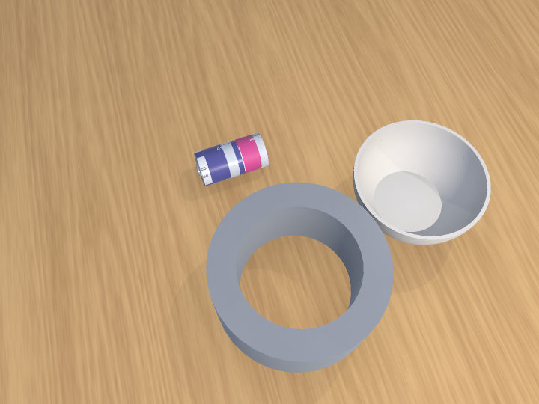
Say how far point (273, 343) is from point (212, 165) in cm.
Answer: Approximately 13.6 cm.
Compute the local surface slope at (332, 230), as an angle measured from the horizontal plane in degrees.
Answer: Approximately 90 deg.
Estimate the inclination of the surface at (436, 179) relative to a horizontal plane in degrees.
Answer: Approximately 45 deg.
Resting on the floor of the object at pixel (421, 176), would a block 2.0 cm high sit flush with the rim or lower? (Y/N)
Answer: Y.
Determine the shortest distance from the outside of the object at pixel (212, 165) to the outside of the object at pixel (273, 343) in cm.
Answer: Approximately 3.5 cm.
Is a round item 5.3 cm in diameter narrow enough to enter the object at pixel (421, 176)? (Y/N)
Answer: Y.
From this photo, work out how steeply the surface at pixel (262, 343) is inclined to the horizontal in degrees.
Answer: Approximately 0 deg.
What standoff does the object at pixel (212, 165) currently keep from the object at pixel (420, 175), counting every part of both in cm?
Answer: Approximately 6.3 cm.
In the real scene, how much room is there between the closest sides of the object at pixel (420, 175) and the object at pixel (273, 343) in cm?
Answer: Approximately 0.4 cm.
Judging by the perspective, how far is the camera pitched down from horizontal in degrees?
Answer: Approximately 64 deg.
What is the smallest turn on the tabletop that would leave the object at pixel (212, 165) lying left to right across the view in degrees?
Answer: Approximately 21 deg.
